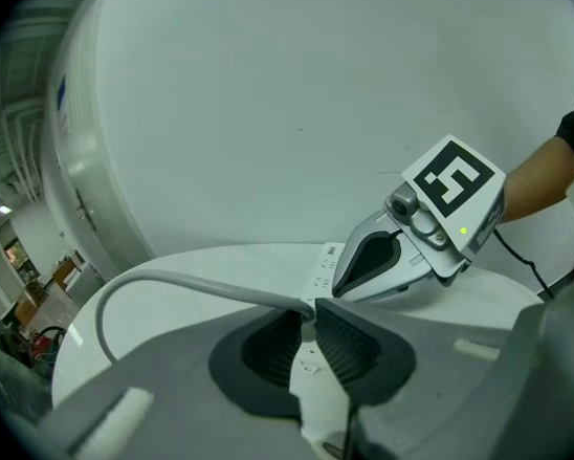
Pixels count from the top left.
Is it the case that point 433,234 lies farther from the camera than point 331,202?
Nope
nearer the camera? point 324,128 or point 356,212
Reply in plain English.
When point 324,128 and point 356,212 are compared by distance to the camera, the closer is point 324,128.
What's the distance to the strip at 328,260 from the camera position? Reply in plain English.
Seen from the camera, the strip at 328,260 lies at a depth of 11.2 in.
